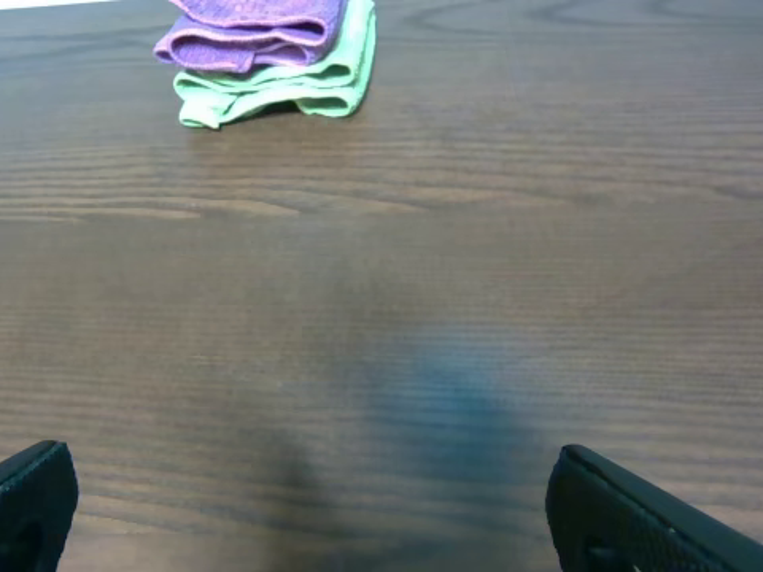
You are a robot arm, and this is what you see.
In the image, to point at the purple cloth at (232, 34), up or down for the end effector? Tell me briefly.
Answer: Up from the camera's view.
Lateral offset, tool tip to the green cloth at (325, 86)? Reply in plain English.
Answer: 1.4 centimetres to the right to line up with the green cloth at (325, 86).
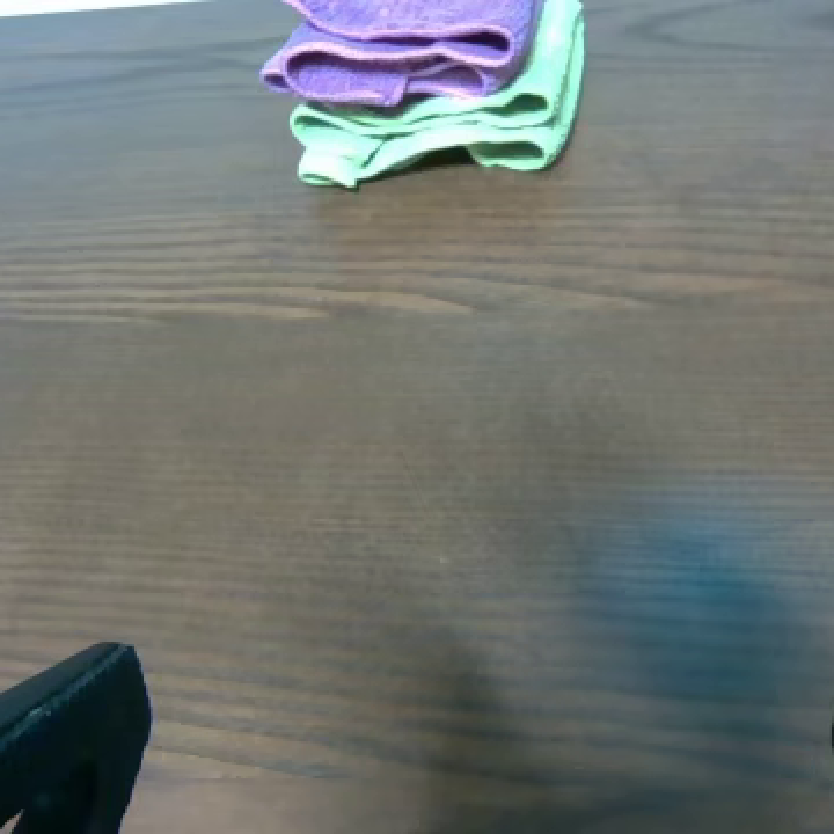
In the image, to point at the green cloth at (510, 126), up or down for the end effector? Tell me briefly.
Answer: Up from the camera's view.
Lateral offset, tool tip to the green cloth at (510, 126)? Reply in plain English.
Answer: 1.4 centimetres to the right to line up with the green cloth at (510, 126).
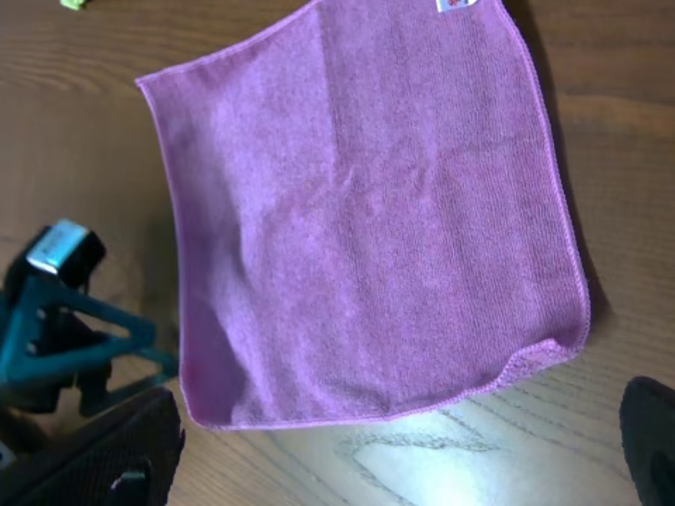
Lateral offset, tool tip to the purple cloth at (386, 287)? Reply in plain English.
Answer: 0.4 centimetres to the left to line up with the purple cloth at (386, 287).
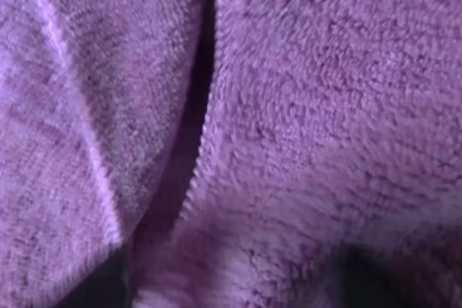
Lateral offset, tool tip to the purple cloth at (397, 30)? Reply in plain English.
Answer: 3.6 centimetres to the right to line up with the purple cloth at (397, 30).
